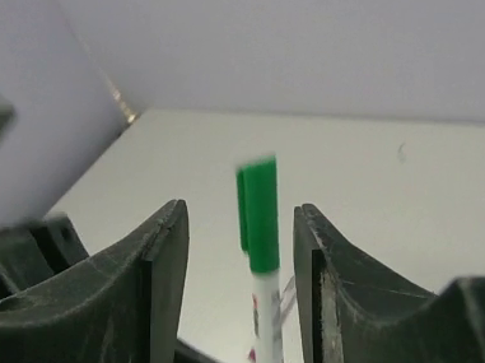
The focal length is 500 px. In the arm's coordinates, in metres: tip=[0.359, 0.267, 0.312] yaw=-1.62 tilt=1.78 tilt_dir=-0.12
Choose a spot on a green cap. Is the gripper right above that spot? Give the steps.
Green cap: at (257, 175)
Going straight down, the gripper lands: below the picture
Error right in the picture ≈ -0.001 m
Error up in the picture ≈ 0.026 m
Picture right, in the arm's axes = (cos(yaw), sin(yaw)) = (cos(-1.62), sin(-1.62)) = (-0.049, -0.999)
Picture up, in the arm's axes = (-sin(yaw), cos(yaw)) = (0.999, -0.049)
Move = error right × picture right + error up × picture up = -0.001 × (-0.049, -0.999) + 0.026 × (0.999, -0.049) = (0.026, 0.000) m
Target = tip + move = (0.359, 0.267) + (0.026, 0.000) = (0.385, 0.267) m
Length of the move = √(0.026² + 0.000²) = 0.026 m
Lined up (within 0.02 m)? 0.026 ≥ 0.02, so no
